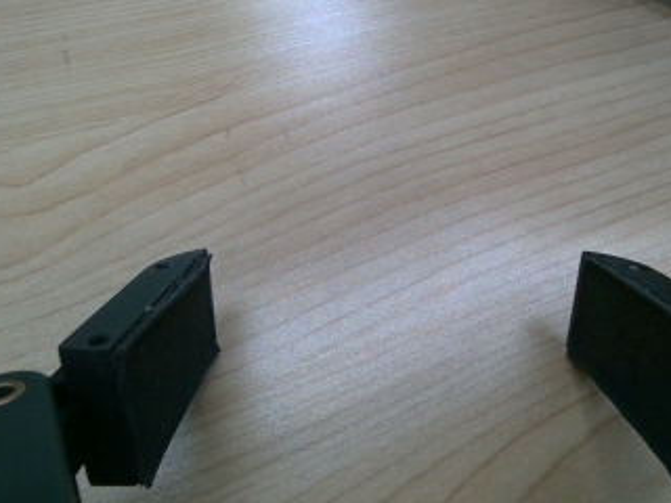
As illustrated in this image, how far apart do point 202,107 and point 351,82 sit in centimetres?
4.6

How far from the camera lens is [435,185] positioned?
0.401 feet

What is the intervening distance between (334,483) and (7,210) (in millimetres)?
108

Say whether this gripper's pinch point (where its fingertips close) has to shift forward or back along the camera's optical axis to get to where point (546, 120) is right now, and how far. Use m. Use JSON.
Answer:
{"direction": "forward", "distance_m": 0.019}

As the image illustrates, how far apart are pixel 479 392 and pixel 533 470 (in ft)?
0.058

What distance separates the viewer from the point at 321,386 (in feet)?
0.324

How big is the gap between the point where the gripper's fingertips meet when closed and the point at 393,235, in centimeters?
1.2

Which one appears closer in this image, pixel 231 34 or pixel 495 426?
pixel 495 426

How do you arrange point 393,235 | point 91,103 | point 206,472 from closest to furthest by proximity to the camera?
point 206,472 → point 393,235 → point 91,103

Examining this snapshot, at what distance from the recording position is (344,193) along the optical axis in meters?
0.122

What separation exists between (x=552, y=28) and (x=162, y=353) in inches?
6.25

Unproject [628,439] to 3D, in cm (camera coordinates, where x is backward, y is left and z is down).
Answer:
(-9.1, -6.1, 3.9)

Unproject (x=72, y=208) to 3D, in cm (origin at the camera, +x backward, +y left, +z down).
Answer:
(-12.2, 6.9, -1.1)

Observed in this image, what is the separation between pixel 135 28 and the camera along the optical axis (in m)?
0.156

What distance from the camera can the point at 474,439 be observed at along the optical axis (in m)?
0.093

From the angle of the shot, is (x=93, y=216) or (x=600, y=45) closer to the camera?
(x=93, y=216)

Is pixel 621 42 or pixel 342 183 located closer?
pixel 342 183

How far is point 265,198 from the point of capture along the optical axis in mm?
122

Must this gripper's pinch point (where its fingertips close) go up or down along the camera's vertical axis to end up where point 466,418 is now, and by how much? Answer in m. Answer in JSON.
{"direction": "down", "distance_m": 0.028}

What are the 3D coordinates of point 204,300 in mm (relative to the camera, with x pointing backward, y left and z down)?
(-83, 24, 9)

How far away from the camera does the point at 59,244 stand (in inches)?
4.61

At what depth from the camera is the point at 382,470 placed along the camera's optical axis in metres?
0.091

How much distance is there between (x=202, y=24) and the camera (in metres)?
0.156

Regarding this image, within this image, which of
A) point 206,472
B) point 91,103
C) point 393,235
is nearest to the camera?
point 206,472

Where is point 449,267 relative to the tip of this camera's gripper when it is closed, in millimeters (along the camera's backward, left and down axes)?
(2, -14, -4)

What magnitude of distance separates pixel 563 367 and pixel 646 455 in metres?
0.022

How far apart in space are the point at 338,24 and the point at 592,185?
97mm
